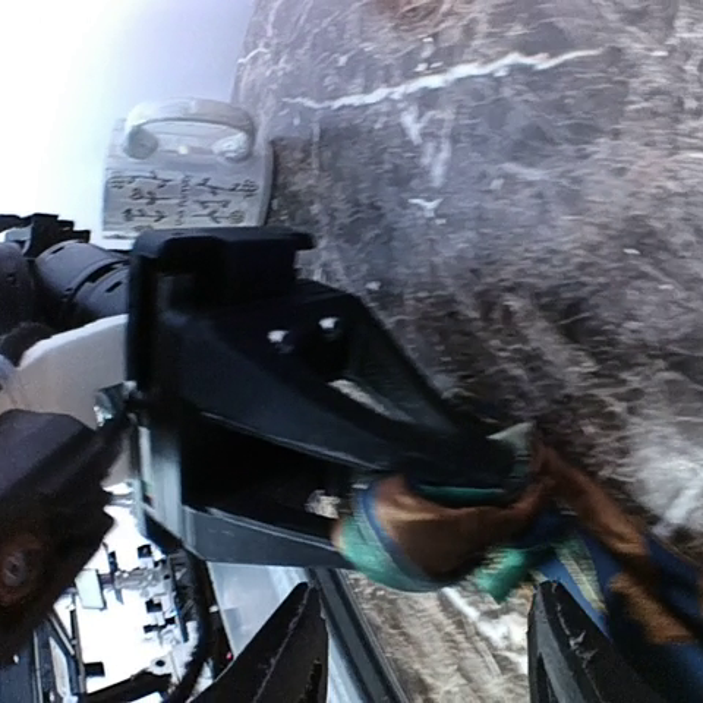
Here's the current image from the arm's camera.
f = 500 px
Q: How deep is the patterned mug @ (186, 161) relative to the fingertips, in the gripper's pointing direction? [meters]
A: 0.252 m
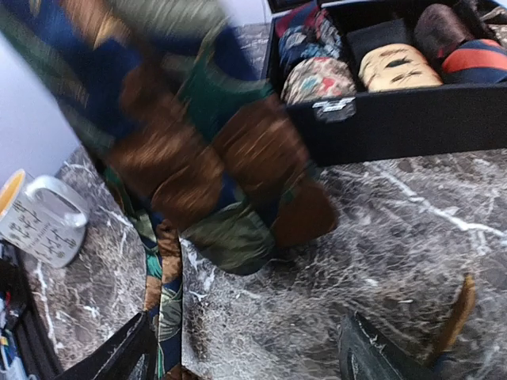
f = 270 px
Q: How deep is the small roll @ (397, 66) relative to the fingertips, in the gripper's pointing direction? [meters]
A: 0.152 m
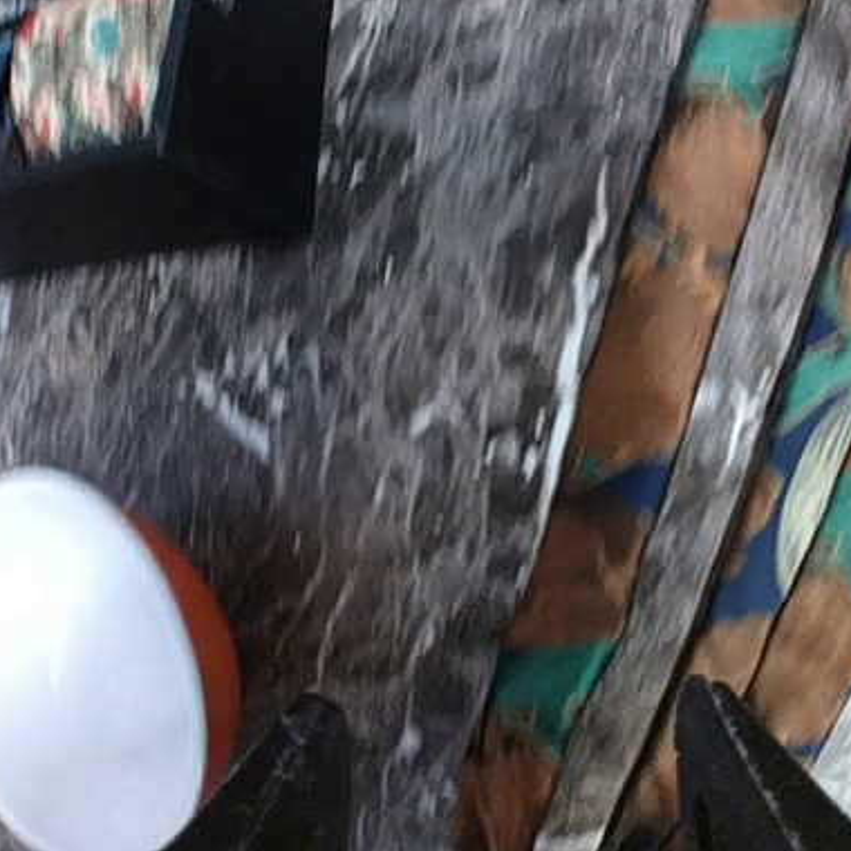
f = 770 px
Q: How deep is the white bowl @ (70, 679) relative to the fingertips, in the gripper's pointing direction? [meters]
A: 0.073 m
